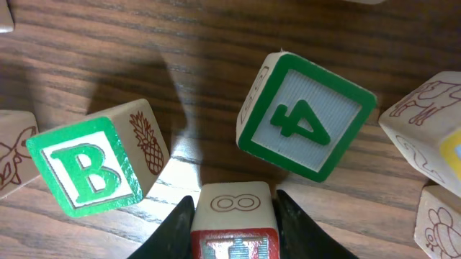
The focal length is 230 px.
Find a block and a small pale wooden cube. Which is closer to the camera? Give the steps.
Block: pixel (306, 110), depth ≈ 6.5 cm
Small pale wooden cube: pixel (18, 123), depth ≈ 9.3 cm
Comparison: 6.5 < 9.3
Closer to the camera: block
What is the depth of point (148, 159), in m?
0.083
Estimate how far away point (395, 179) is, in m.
0.102
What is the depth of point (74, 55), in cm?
9.3
